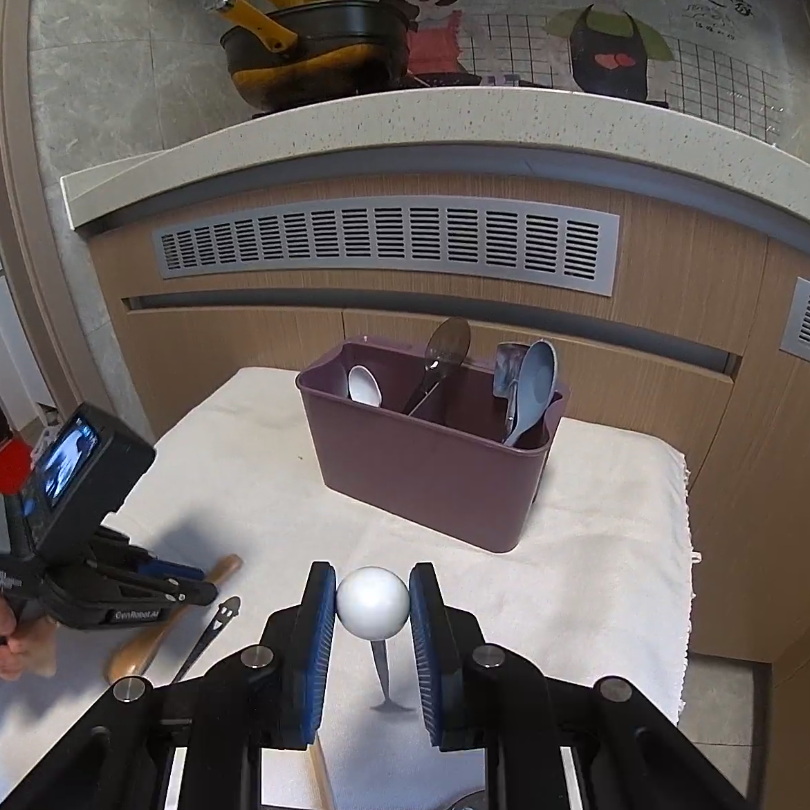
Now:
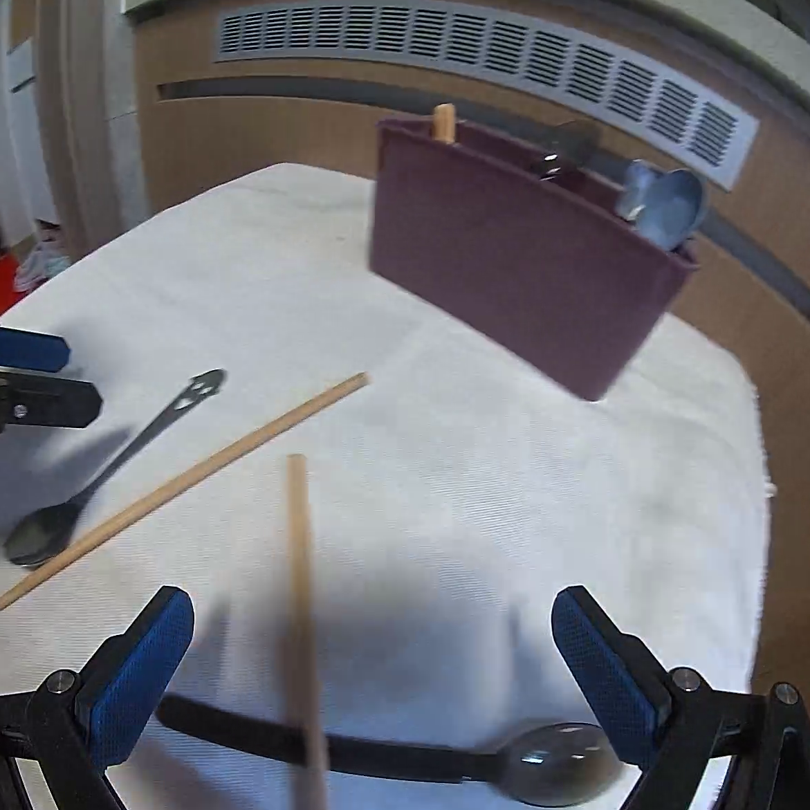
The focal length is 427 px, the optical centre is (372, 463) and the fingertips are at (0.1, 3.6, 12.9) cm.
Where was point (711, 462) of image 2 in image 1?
[617, 569]
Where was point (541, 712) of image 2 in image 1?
[467, 785]
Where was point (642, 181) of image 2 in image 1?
[509, 364]
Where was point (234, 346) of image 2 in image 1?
[240, 576]
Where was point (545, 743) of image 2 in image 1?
[471, 803]
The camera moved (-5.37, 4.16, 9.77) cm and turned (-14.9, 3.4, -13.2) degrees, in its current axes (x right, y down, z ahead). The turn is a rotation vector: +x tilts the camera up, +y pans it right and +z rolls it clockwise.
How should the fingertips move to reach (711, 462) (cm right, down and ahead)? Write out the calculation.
In image 1: (617, 569)
Lens distortion: too large to triangulate
Depth by eye ≈ 20.0 cm
Right of the camera ≈ 20.7 cm
Down from the camera ≈ -0.1 cm
From the fingertips = (right, down, depth) - fingertips = (20.7, -0.1, 20.0) - (0.1, 3.6, 12.9) = (20.6, -3.7, 7.1) cm
Is that point where the fingertips would close? no
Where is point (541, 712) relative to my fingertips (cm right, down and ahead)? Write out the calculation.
In image 1: (467, 785)
Lens distortion: too large to triangulate
Depth by eye ≈ 12.8 cm
Right of the camera ≈ 6.2 cm
Down from the camera ≈ 9.1 cm
From the fingertips = (right, down, depth) - fingertips = (6.2, 9.1, 12.8) - (0.1, 3.6, 12.9) = (6.1, 5.5, -0.1) cm
Is that point where the fingertips would close? no
